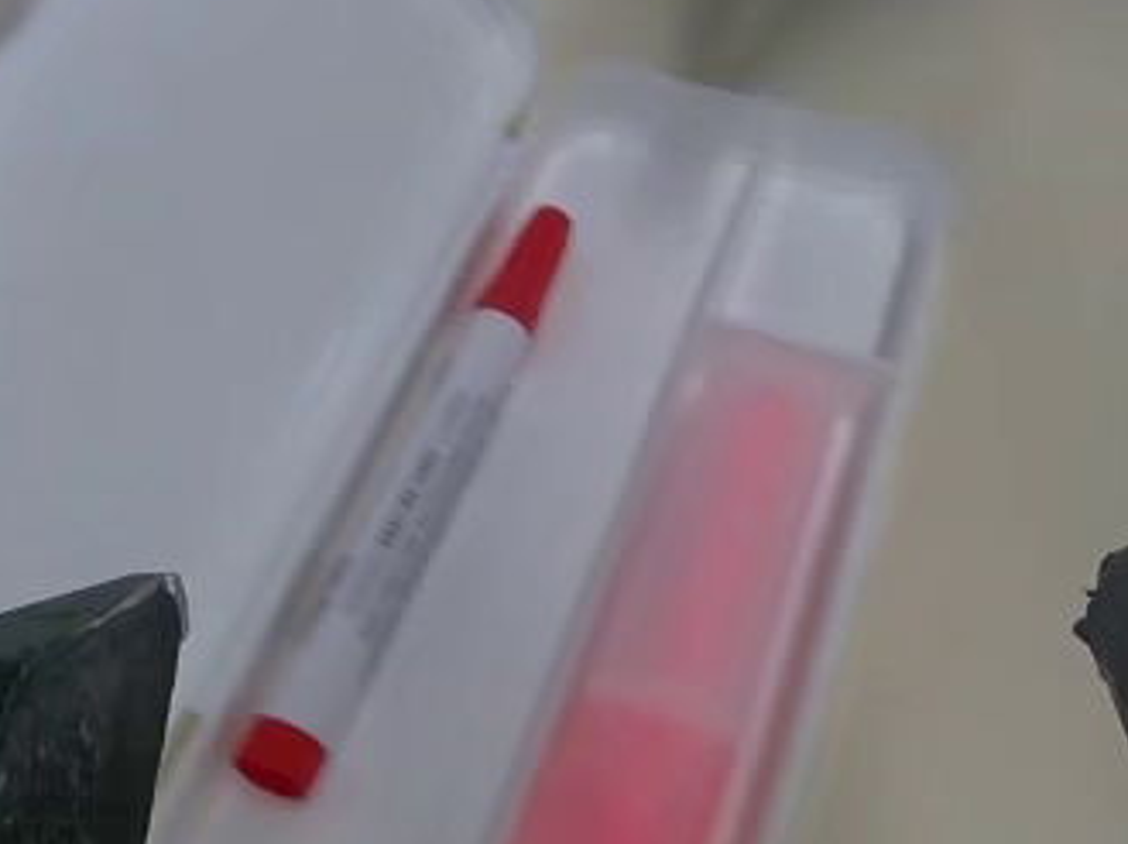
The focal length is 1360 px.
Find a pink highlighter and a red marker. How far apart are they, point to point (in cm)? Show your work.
Pink highlighter: at (663, 718), depth ≈ 20.1 cm
Red marker: at (306, 715), depth ≈ 20.5 cm
Gap across the image ≈ 5.4 cm
Depth gap = 20.5 − 20.1 = 0.4 cm
Distance = √(gap across the image² + depth gap²) = √(5.4² + 0.4²) = 5.4 cm
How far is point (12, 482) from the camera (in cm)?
19.2
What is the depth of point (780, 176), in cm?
27.8
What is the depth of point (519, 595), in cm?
22.6
